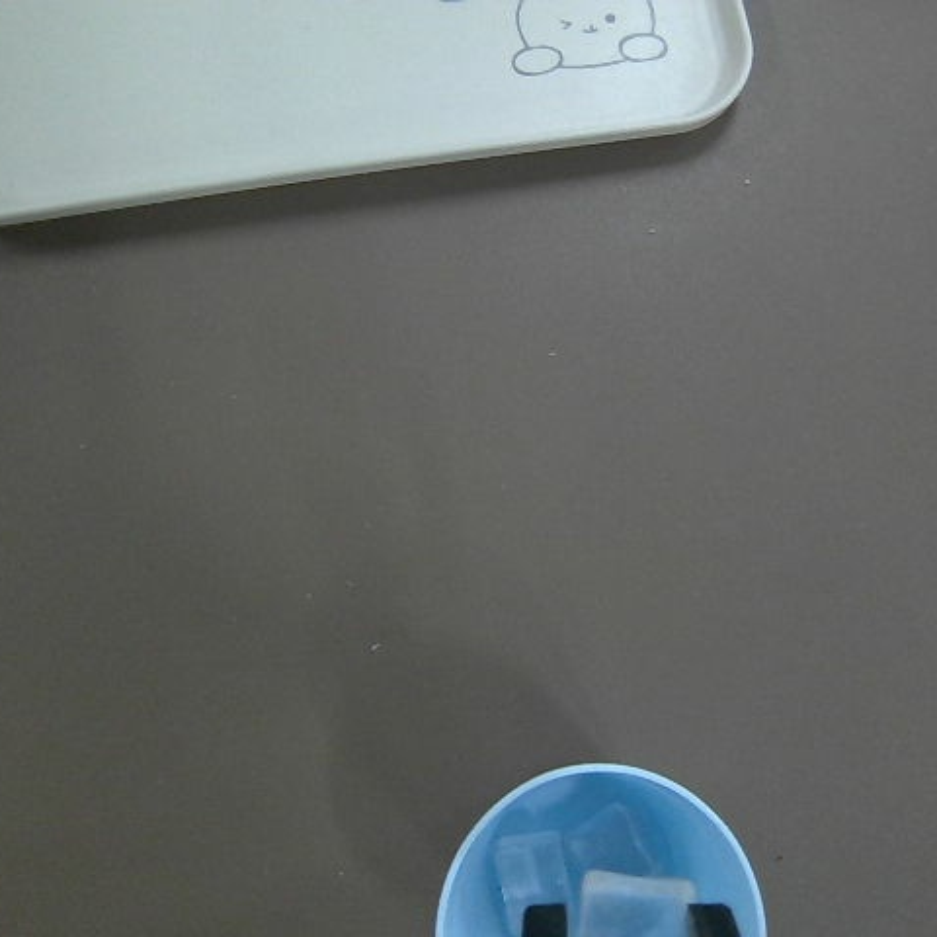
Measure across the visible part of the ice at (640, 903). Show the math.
Actual span ≈ 2.5 cm
Edge pixels: (582, 903), (692, 903)
Span in pixels = 692 − 582 = 110 px
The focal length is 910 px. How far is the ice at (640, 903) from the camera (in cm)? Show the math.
Distance = focal length × actual span / span in pixels = 910 × 2.5 / 110 = 20.7 cm
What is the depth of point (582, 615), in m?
0.30
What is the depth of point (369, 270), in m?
0.32
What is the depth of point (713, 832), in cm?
22.2
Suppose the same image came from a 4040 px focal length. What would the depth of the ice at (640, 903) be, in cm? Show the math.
Distance = focal length × actual span / span in pixels = 4040 × 2.5 / 110 = 91.8 cm
